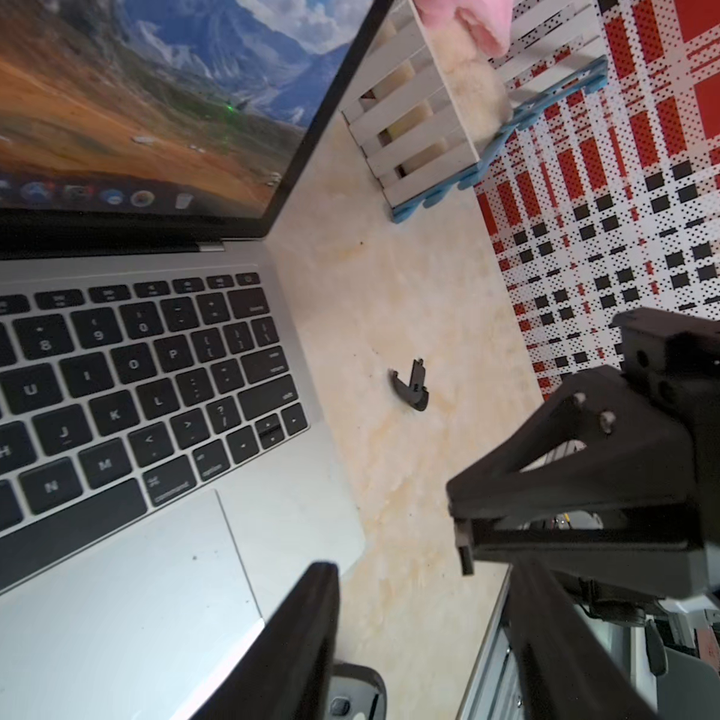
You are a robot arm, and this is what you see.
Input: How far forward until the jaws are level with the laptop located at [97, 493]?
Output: 6.6 cm
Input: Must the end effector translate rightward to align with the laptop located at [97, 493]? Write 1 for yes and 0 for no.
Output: 0
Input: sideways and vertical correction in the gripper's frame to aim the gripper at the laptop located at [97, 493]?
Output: 13.7 cm left, 3.8 cm down
